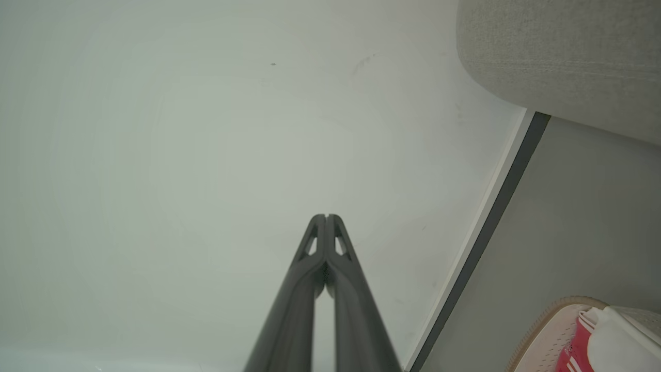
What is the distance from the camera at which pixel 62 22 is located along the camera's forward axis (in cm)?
40.6

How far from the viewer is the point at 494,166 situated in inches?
22.86

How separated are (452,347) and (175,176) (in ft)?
3.096

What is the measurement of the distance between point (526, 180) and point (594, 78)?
0.493 m

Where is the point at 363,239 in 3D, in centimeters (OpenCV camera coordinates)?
(9.4, 9.0, 66.5)

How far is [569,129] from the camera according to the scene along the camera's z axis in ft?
1.577

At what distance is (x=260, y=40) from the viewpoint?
44.3 cm

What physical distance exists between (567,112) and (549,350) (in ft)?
1.229

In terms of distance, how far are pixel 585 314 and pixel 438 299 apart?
48.1 cm

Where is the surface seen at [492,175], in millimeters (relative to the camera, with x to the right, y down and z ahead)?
(398, -75, 592)

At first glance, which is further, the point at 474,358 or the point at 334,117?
the point at 474,358

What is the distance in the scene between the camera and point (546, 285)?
0.507 metres

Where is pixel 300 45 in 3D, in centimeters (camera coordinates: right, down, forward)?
(-5.0, -29.3, 44.9)

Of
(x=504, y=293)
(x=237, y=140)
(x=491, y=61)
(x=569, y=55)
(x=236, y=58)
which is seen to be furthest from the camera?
(x=504, y=293)

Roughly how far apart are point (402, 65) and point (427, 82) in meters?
0.064

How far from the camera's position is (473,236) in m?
0.666

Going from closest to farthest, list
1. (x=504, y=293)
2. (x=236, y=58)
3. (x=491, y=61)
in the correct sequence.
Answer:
1. (x=491, y=61)
2. (x=236, y=58)
3. (x=504, y=293)

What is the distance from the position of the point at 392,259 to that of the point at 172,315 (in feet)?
2.300

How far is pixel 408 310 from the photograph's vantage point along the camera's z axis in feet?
2.662

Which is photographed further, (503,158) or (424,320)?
(424,320)

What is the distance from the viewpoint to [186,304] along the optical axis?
75.4cm

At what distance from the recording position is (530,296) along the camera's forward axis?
1.781 ft
